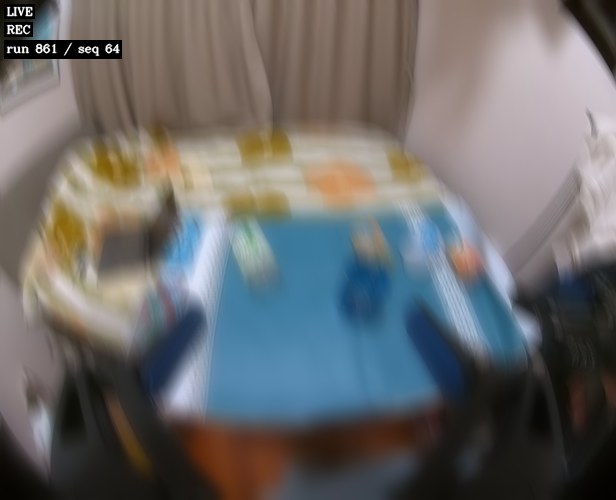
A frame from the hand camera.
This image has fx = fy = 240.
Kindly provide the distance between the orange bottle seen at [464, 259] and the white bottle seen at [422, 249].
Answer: The estimated distance from the white bottle seen at [422, 249] to the orange bottle seen at [464, 259] is 10.1cm.
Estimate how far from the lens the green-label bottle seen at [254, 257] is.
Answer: The green-label bottle seen at [254, 257] appears at a camera distance of 35.5cm.
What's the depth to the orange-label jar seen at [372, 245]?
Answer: Judging by eye, the orange-label jar seen at [372, 245] is 38.7cm from the camera.
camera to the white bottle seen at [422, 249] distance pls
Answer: The white bottle seen at [422, 249] is at a depth of 38.0cm.
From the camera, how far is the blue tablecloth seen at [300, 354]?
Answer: The distance between the lens and the blue tablecloth seen at [300, 354] is 30.9cm.
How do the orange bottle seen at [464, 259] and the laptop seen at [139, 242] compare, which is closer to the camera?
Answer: From the camera's viewpoint, the closer of the orange bottle seen at [464, 259] and the laptop seen at [139, 242] is the orange bottle.
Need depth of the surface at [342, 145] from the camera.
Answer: Measured from the camera, the surface at [342, 145] is 117.4cm away.
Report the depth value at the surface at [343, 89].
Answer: The scene depth at the surface at [343, 89] is 128.0cm.
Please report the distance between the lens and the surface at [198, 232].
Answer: From where the picture was taken, the surface at [198, 232] is about 47.2cm away.
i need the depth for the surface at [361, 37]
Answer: In camera coordinates, the surface at [361, 37] has a depth of 102.1cm.
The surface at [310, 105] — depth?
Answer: The distance from the camera to the surface at [310, 105] comes out to 134.0cm.
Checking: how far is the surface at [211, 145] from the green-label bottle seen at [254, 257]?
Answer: As the crow flies, the surface at [211, 145] to the green-label bottle seen at [254, 257] is 102.6cm.
